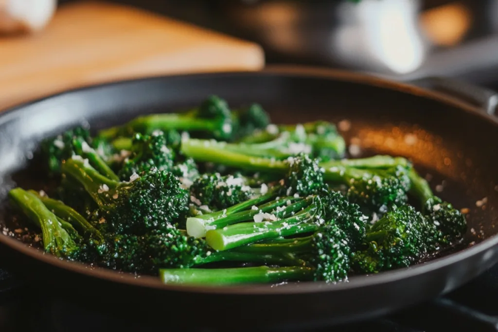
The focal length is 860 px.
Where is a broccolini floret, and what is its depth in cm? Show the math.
Pixel: (131, 198)
Endpoints: (63, 173), (186, 211)
Size in pixels = sqrt((186 - 63)**2 + (211 - 173)**2) = 129 px
True size ~ 7.2 cm
Depth = focal length * true size / size in pixels = 860 * 7.2 / 129 = 48.0 cm
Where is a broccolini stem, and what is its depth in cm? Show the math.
Pixel: (235, 274)
Endpoints: (161, 276), (313, 274)
Size in pixels = sqrt((313 - 161)**2 + (276 - 274)**2) = 152 px
True size ~ 7.8 cm
Depth = focal length * true size / size in pixels = 860 * 7.8 / 152 = 44.1 cm
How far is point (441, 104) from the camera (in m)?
0.620
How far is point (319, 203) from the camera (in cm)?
48.5
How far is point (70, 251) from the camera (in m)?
0.461
